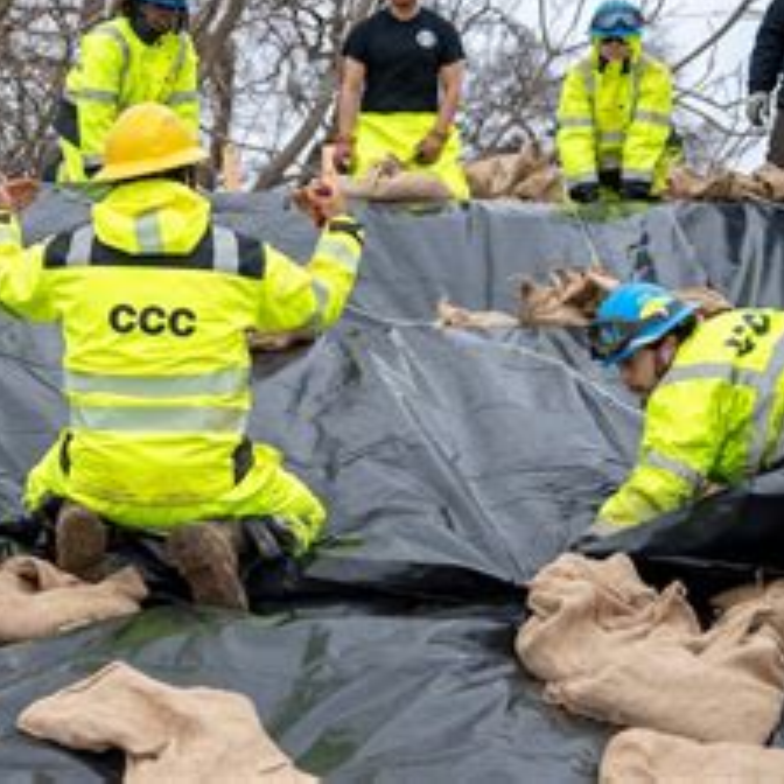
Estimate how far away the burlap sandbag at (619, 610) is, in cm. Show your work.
Edges: (514, 642), (683, 590)
Real size: about 38.2 cm
Apparent size = sqrt((683 - 514)^2 + (642 - 590)^2) = 177 px
Focal length: about 1530 px
Distance = focal length * real size / apparent size = 1530 * 38.2 / 177 = 330.2 cm
